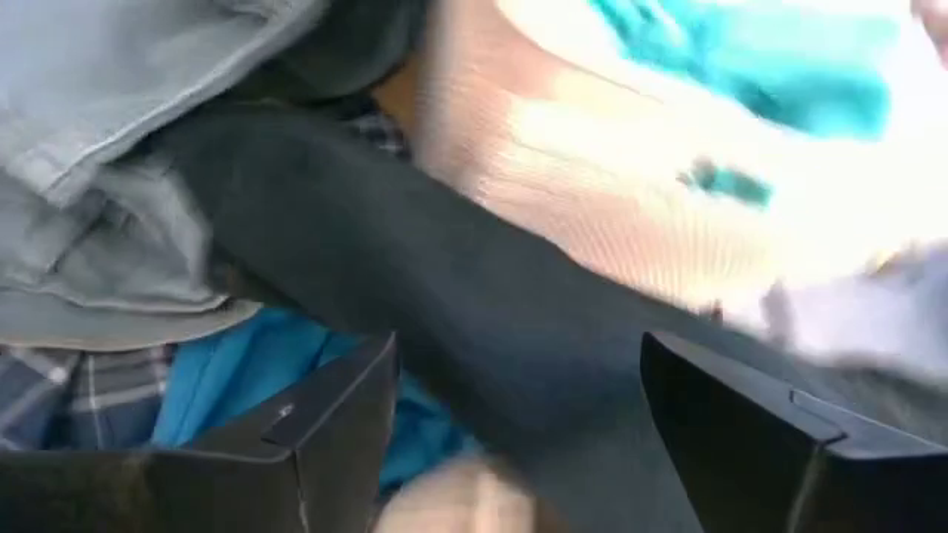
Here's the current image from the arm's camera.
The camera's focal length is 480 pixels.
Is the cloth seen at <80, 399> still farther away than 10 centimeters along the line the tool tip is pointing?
No.

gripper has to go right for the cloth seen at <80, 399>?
No.

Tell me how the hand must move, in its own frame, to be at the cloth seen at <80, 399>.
Left: 18.1 centimeters; down: 6.8 centimeters; forward: 7.4 centimeters.

